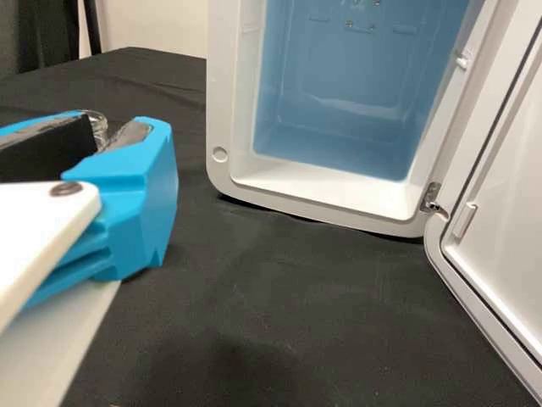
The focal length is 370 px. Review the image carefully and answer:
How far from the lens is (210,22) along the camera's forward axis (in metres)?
0.354

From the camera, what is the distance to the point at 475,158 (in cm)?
31.8

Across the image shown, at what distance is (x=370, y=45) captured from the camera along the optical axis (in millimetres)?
508

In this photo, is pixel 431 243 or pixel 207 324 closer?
pixel 207 324

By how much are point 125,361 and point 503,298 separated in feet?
0.948

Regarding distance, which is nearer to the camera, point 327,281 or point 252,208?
point 327,281

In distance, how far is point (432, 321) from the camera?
1.037ft

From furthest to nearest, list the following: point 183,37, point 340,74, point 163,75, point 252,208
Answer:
point 183,37 > point 163,75 > point 340,74 > point 252,208

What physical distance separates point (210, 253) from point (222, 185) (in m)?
0.100

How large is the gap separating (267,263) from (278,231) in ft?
0.177

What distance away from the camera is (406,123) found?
0.534 meters

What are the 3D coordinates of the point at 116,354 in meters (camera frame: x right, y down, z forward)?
(-0.108, 0.108, 0.267)

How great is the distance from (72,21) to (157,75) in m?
0.440

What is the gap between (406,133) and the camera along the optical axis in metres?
0.529

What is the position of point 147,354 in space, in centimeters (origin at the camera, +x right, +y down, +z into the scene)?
(-8.7, 10.9, 27.0)

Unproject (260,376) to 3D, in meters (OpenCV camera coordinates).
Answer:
(-0.005, 0.121, 0.262)

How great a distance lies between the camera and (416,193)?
39.5 cm

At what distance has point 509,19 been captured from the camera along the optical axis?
0.293m

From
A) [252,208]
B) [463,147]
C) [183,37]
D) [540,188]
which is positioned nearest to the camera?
[540,188]

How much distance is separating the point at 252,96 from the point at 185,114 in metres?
0.280

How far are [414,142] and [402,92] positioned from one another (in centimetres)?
9.9

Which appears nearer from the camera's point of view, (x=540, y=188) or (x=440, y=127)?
(x=540, y=188)

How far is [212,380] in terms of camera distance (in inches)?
10.11
